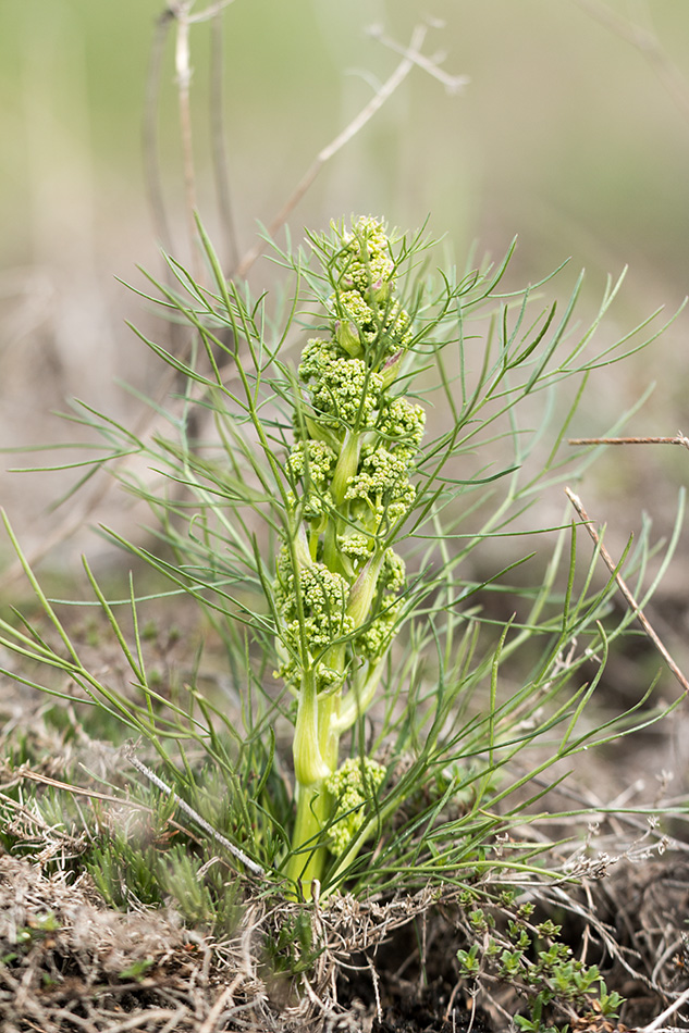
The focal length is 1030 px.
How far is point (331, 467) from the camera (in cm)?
26.8
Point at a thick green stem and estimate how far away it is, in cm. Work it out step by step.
Position in the image: (312, 781)
Endpoints: (306, 898), (312, 679)
Size in pixels = √((312 - 306)² + (898 - 679)²) = 219 px
Physical size ≈ 5.8 cm
Depth = focal length × physical size / size in pixels = 1030 × 5.8 / 219 = 27.3 cm
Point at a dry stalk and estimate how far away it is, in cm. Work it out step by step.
Position in the image: (356, 128)
Endpoints: (234, 274), (426, 26)
Size in pixels = √((426 - 234)² + (274 - 26)²) = 314 px
Physical size ≈ 11.2 cm
Depth = focal length × physical size / size in pixels = 1030 × 11.2 / 314 = 36.7 cm
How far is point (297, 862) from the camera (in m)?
0.28
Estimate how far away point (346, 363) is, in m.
0.26
